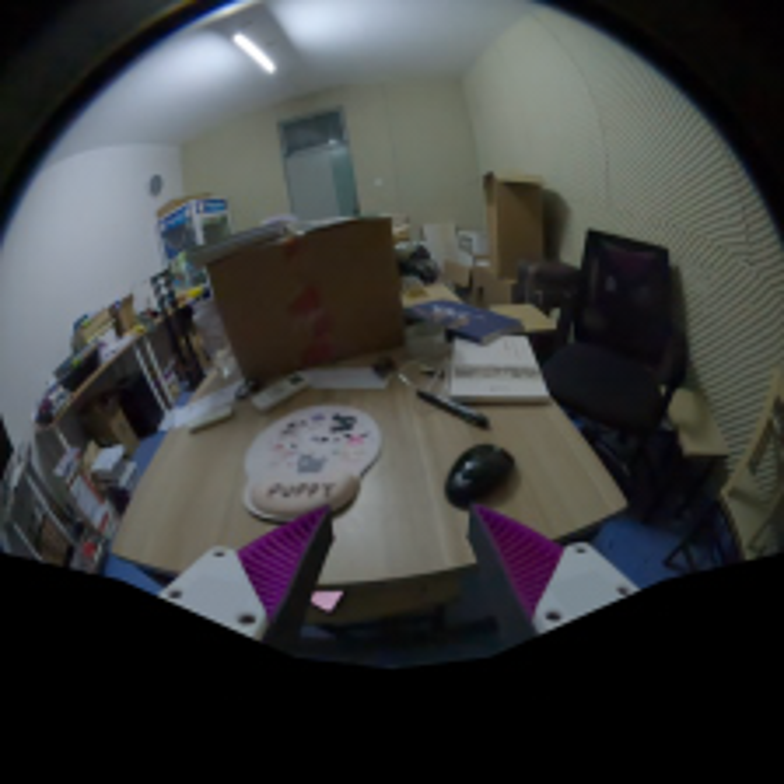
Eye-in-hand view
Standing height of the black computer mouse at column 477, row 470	1.5 inches
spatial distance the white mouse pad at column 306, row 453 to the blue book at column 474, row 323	20.2 inches
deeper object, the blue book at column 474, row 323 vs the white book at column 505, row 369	The blue book
